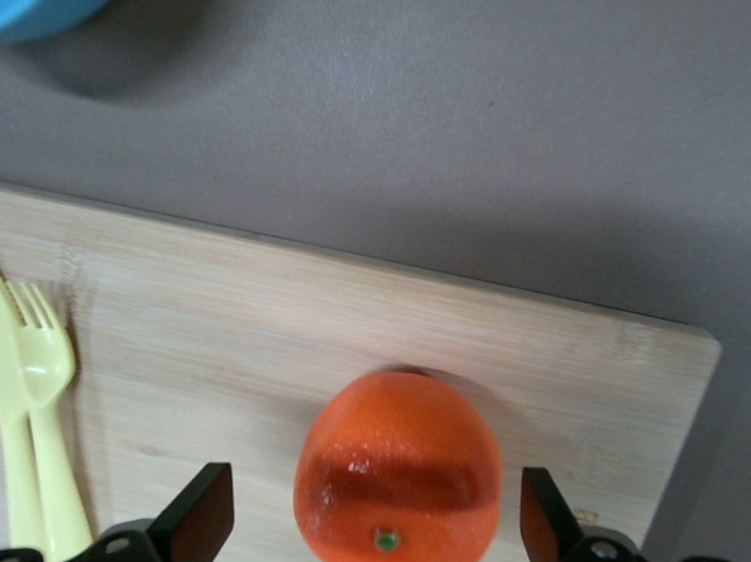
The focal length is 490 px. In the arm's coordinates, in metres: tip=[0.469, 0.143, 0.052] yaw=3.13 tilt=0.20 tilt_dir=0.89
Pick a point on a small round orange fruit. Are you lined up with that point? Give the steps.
Small round orange fruit: at (398, 483)
Going straight down, the gripper lands at: (377, 493)
Offset right in the image ≈ 0.009 m
Offset up in the image ≈ 0.010 m
Image right, in the arm's axes = (cos(yaw), sin(yaw)) = (cos(3.13), sin(3.13)) = (-1.000, 0.012)
Image up, in the arm's axes = (-sin(yaw), cos(yaw)) = (-0.012, -1.000)
Move = offset right × image right + offset up × image up = 0.009 × (-1.000, 0.012) + 0.010 × (-0.012, -1.000) = (-0.009, -0.010) m
Target = tip + move = (0.469, 0.143) + (-0.009, -0.010) = (0.460, 0.133) m
Length of the move = √((-0.009)² + (-0.010)²) = 0.013 m
Lined up (within 0.02 m)? 0.013 < 0.02, so yes
